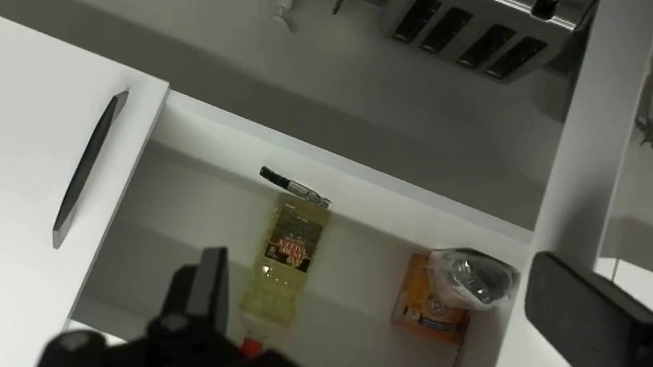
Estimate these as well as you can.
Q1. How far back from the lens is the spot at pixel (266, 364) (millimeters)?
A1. I'd say 94 millimeters.

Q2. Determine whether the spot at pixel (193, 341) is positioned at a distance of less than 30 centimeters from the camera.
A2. Yes

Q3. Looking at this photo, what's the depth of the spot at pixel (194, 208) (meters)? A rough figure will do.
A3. It's 0.87 meters away.

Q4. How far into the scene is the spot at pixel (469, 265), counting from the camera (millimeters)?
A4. It's roughly 750 millimeters from the lens.

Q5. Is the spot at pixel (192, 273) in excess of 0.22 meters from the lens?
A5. No

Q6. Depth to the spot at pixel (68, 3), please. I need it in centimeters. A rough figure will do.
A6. It's roughly 94 centimeters from the lens.

